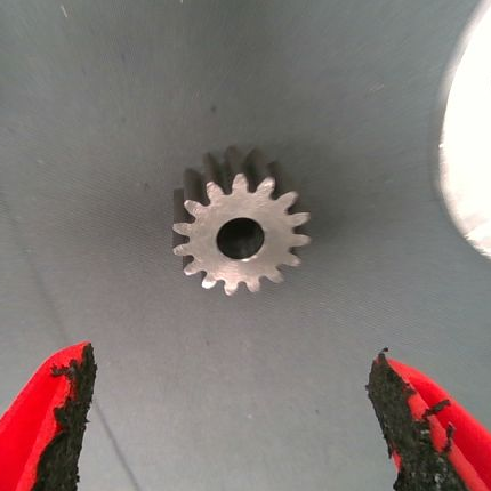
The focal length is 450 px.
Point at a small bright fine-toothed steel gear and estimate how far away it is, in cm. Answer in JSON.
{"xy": [240, 234], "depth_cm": 14.9}
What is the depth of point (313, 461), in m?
0.252
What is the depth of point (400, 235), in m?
0.174
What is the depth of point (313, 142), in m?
0.152
